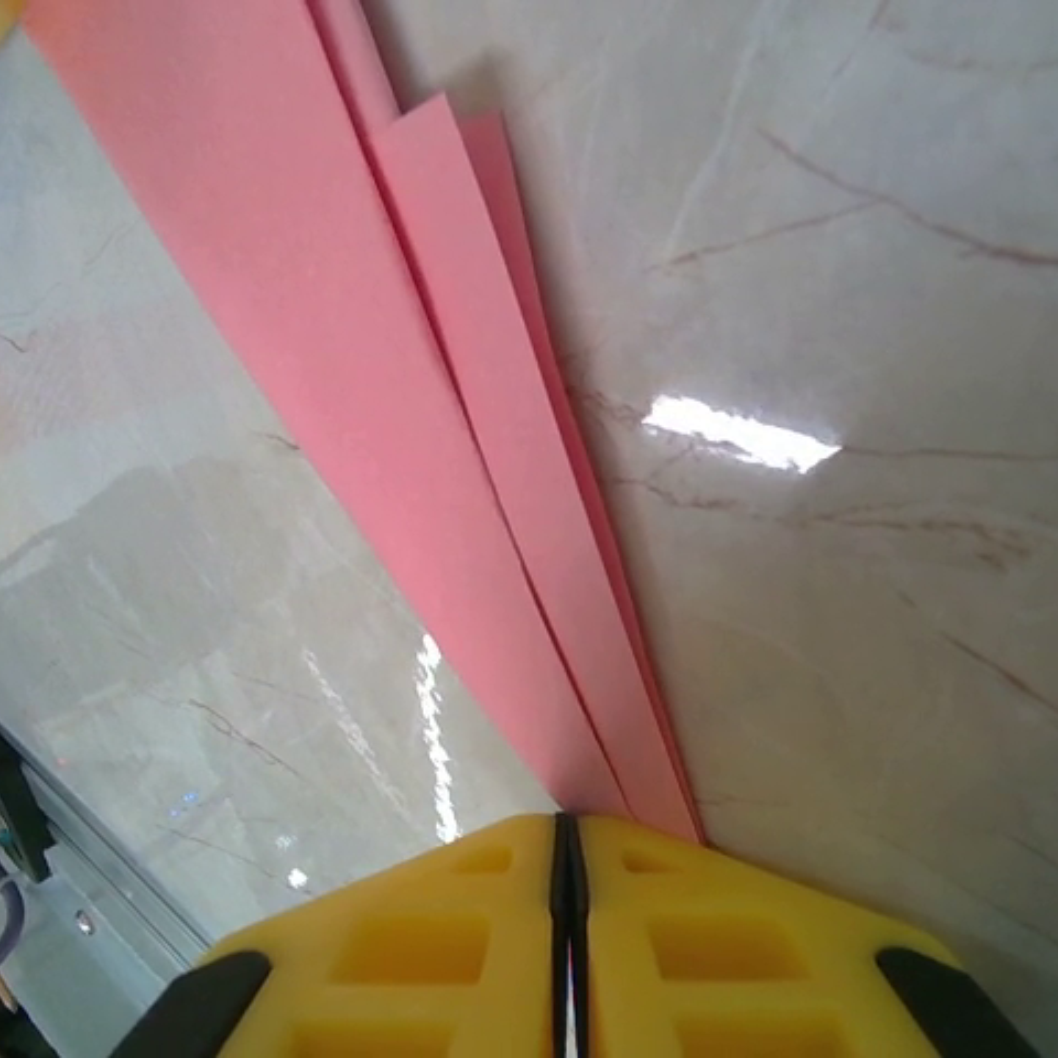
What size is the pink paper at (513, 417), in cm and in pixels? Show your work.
Actual size ≈ 6.6 cm
Edge pixels: (406, 117), (661, 827)
Size in the image = √((661 − 406)² + (827 − 117)²) = 754 px
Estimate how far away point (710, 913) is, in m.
0.069
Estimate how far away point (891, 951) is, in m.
0.062
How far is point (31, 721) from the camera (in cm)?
25.6
